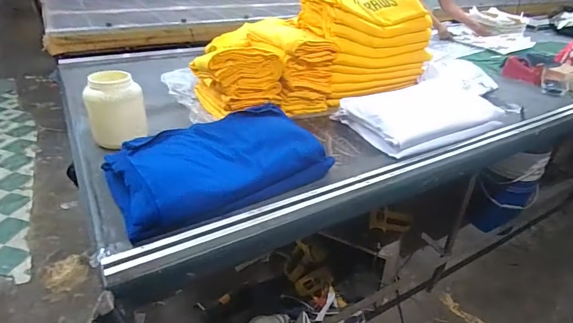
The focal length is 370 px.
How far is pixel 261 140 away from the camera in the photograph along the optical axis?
42.22 inches

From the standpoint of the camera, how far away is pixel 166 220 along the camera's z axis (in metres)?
0.852

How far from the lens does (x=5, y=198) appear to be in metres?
2.211

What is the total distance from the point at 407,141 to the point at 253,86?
1.951 ft

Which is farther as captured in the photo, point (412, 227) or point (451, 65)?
point (451, 65)

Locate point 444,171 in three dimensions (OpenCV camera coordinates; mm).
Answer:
(537, 35, 1211)

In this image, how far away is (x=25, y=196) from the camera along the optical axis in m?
2.244

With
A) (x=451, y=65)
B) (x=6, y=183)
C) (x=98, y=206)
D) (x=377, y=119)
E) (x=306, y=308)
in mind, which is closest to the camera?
(x=98, y=206)

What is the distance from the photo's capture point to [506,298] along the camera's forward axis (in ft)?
5.700

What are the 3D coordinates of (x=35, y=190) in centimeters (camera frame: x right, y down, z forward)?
(-146.1, 17.2, 229.8)

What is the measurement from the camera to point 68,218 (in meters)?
2.084

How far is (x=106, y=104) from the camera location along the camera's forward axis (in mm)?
1169

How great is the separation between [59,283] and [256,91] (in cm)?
124.8

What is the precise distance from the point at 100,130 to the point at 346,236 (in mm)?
973

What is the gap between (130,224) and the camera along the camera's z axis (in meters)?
0.853

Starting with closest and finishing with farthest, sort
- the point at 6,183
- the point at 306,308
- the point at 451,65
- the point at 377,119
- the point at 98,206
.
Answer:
the point at 98,206 → the point at 377,119 → the point at 306,308 → the point at 451,65 → the point at 6,183

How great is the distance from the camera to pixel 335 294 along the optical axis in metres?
1.575

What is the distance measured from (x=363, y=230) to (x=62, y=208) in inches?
66.04

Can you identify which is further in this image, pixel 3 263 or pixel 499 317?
pixel 3 263

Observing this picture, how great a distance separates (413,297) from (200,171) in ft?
3.992

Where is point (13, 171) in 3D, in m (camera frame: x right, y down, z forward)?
(-1.683, 0.062, 2.446)

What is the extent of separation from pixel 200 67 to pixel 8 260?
1.299 m
